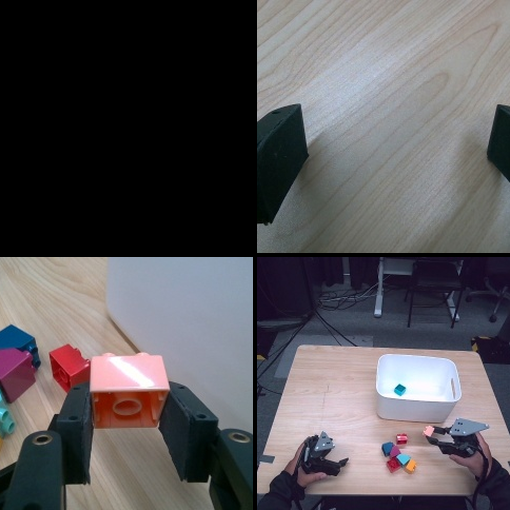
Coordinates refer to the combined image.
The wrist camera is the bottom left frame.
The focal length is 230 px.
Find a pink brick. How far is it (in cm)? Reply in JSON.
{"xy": [128, 392], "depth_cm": 9.3}
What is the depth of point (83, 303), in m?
0.281
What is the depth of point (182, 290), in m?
0.143
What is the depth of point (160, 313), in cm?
17.0
